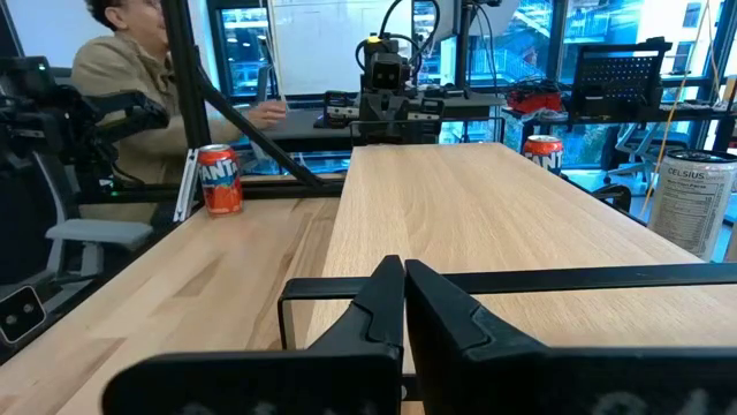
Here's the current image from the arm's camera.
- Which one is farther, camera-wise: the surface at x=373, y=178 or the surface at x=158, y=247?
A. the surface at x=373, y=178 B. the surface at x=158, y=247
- B
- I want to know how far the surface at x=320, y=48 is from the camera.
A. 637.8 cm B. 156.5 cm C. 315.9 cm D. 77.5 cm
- C
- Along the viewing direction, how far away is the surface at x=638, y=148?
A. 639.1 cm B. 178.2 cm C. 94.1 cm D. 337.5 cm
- D
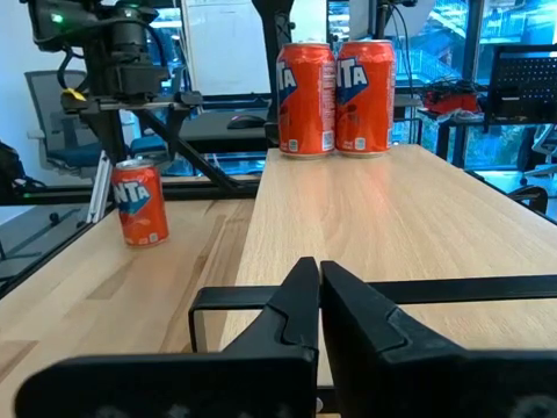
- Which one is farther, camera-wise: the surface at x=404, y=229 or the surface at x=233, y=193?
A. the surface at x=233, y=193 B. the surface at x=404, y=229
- A
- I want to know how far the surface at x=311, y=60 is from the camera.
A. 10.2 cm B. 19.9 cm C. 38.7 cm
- C
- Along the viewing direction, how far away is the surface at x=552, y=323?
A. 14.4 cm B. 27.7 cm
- A
